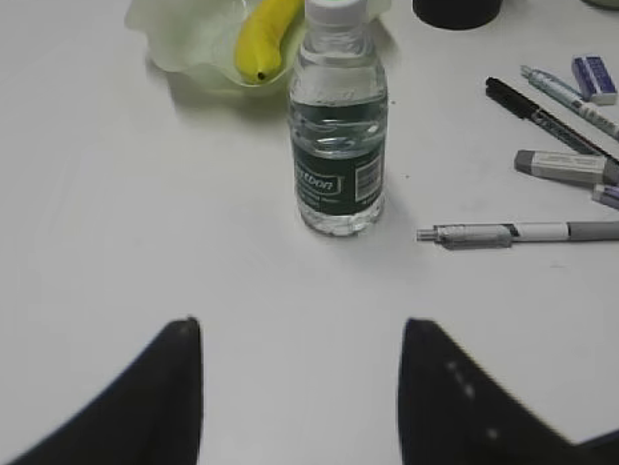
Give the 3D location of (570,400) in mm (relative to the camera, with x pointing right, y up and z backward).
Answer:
(137, -88, -361)

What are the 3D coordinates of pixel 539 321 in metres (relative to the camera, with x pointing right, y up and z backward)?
(0.133, -0.051, -0.390)

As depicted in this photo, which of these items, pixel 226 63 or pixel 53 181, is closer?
pixel 53 181

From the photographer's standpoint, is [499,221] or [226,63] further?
[226,63]

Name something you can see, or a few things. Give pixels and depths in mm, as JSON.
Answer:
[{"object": "bottle", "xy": [340, 120], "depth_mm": 355}, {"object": "plate", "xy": [171, 8], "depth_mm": 556}]

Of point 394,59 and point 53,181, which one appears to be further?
point 394,59

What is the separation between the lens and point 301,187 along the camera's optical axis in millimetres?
408

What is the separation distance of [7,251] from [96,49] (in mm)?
223

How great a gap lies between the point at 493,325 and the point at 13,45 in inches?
19.12

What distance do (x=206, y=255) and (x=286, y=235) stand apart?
0.179 feet

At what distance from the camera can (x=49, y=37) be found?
594mm

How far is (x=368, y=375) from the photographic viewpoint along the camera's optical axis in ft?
1.231

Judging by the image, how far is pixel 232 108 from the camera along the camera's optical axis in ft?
1.703

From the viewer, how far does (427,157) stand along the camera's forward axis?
18.62 inches

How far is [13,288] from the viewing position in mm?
425

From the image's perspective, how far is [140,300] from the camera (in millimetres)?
413

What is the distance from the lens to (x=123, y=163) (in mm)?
488

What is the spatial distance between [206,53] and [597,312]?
370 millimetres
